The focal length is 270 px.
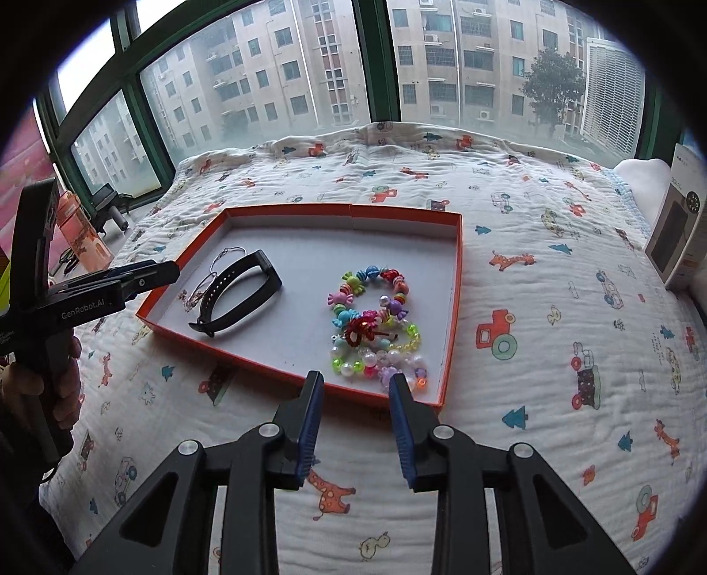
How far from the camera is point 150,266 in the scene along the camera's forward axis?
168mm

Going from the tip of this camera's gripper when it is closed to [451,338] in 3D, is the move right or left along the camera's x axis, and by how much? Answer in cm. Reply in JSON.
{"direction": "right", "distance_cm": 5.9}

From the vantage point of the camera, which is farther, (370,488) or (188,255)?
(188,255)

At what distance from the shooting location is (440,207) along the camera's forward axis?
0.300 m

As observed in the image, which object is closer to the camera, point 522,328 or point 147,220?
point 522,328

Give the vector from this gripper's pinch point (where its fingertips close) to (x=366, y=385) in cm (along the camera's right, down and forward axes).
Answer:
(0.7, 1.7, 4.9)

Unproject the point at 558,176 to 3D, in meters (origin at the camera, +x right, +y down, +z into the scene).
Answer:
(0.343, -0.218, 0.323)

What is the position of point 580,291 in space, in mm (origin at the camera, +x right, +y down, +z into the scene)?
(218, -14, 195)

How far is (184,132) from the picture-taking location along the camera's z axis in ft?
1.608

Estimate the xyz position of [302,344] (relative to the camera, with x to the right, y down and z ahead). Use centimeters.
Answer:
(-4.1, 3.0, 20.8)

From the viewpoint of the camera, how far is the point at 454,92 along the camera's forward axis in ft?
1.178

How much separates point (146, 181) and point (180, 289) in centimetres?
69.0

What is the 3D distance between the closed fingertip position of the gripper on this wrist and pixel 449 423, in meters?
0.073

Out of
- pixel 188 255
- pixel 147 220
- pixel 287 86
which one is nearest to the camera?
pixel 188 255

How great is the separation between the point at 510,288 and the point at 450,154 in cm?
30.2

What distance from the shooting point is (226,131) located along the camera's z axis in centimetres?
49.2

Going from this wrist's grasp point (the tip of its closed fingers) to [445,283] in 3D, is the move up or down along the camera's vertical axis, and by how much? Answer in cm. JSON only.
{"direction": "up", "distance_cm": 5.6}

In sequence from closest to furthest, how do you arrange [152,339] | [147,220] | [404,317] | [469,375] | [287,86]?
[469,375]
[404,317]
[152,339]
[287,86]
[147,220]

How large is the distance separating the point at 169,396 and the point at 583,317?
37.3 cm

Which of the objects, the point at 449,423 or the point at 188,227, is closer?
the point at 449,423

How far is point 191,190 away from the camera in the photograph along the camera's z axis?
0.490m

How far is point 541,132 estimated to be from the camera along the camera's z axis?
1.174ft

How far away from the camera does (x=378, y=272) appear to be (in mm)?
229

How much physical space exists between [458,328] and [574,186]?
366mm

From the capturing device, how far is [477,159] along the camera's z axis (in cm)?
37.7

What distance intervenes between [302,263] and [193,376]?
0.152 m

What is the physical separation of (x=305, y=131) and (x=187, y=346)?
0.487 metres
